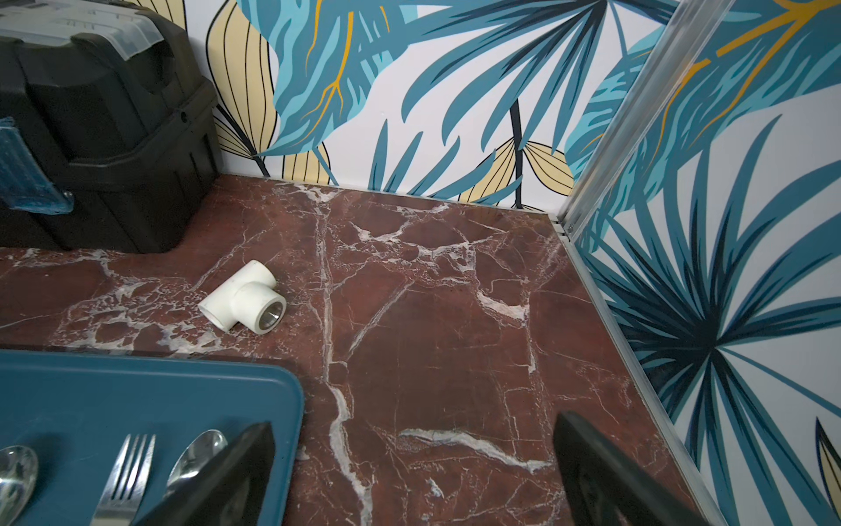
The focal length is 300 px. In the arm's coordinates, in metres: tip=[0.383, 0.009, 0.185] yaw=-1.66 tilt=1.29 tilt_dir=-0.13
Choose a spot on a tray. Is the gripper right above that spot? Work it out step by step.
Tray: at (80, 400)
Spot straight below the gripper: (379, 522)
Gap right in the picture ≈ -0.234 m
Gap up in the picture ≈ 0.059 m
Picture right, in the arm's axes = (cos(yaw), sin(yaw)) = (cos(-1.66), sin(-1.66)) = (-0.089, -0.996)
Picture up, in the arm's axes = (-sin(yaw), cos(yaw)) = (0.996, -0.089)
Move = gap right × picture right + gap up × picture up = -0.234 × (-0.089, -0.996) + 0.059 × (0.996, -0.089) = (0.080, 0.228) m
Target = tip + move = (0.383, 0.009) + (0.080, 0.228) = (0.463, 0.237) m
Distance to move = √(0.080² + 0.228²) = 0.242 m
Lined up (within 0.02 m)? 0.242 ≥ 0.02, so no
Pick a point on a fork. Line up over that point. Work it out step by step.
Fork: at (124, 490)
Spot straight below the gripper: (379, 522)
Gap right in the picture ≈ -0.170 m
Gap up in the picture ≈ 0.010 m
Picture right, in the arm's axes = (cos(yaw), sin(yaw)) = (cos(-1.66), sin(-1.66)) = (-0.089, -0.996)
Picture up, in the arm's axes = (-sin(yaw), cos(yaw)) = (0.996, -0.089)
Move = gap right × picture right + gap up × picture up = -0.170 × (-0.089, -0.996) + 0.010 × (0.996, -0.089) = (0.025, 0.168) m
Target = tip + move = (0.383, 0.009) + (0.025, 0.168) = (0.408, 0.177) m
Distance to move = √(0.025² + 0.168²) = 0.170 m
Lined up before moving (within 0.02 m)? 0.170 ≥ 0.02, so no
